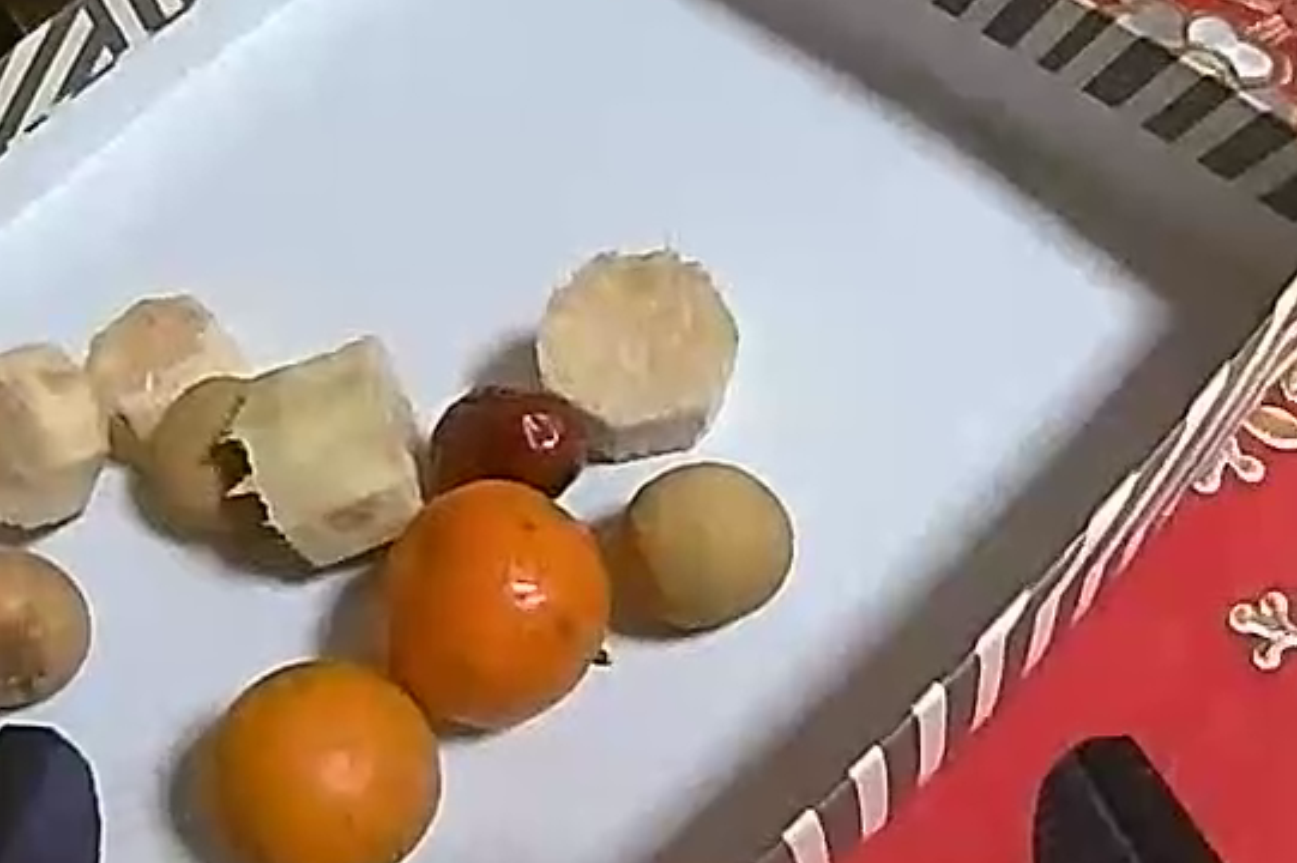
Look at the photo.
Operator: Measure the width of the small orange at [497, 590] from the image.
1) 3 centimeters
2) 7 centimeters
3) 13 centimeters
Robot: 1) 3 centimeters
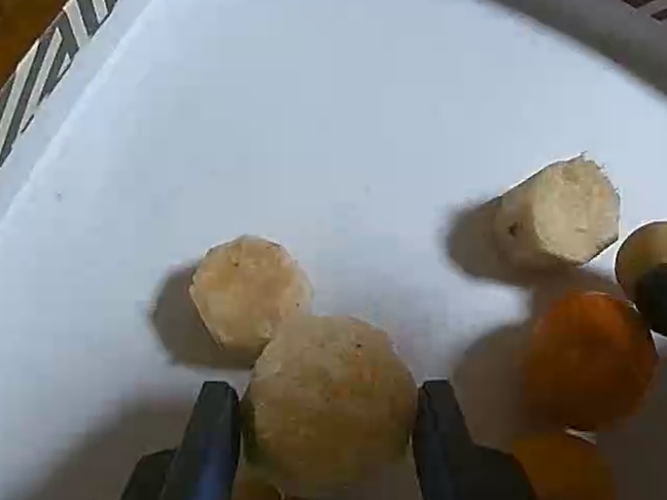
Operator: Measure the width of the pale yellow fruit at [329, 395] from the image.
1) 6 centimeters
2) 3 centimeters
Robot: 2) 3 centimeters
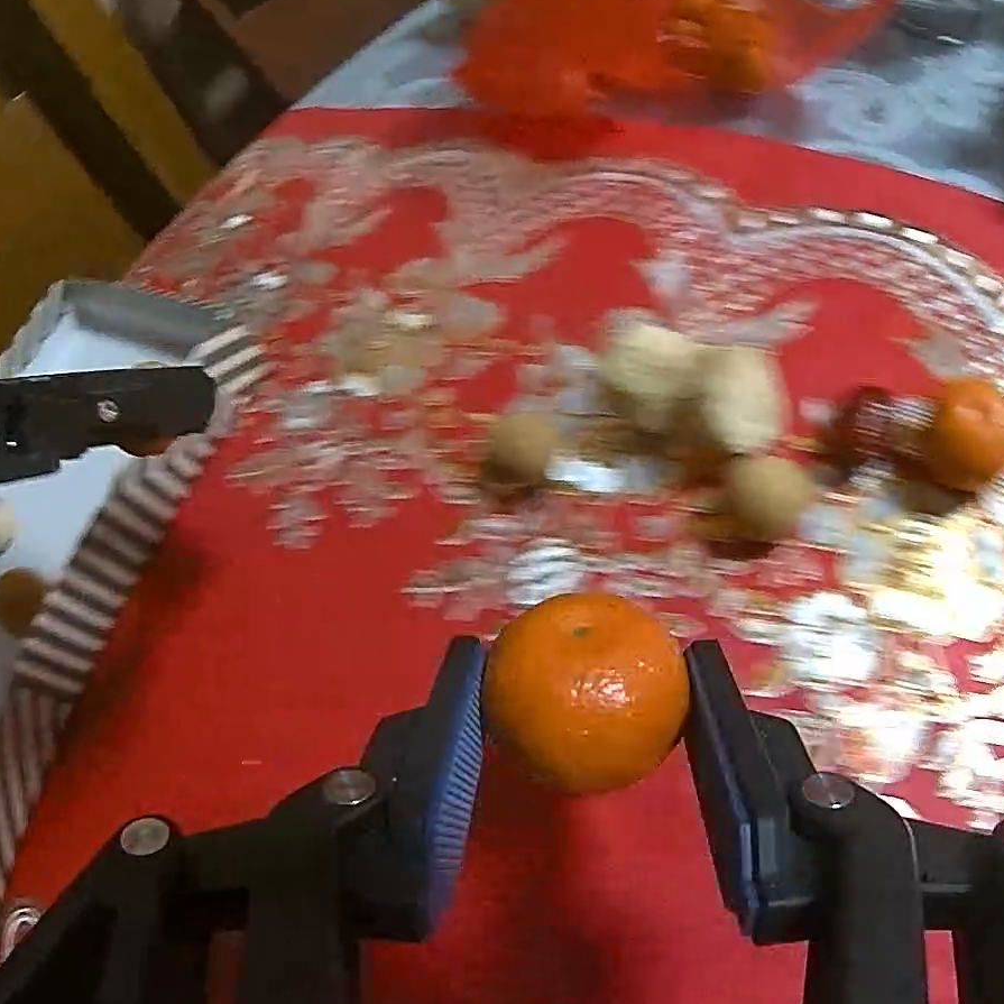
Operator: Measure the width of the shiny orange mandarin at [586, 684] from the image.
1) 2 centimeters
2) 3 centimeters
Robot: 2) 3 centimeters
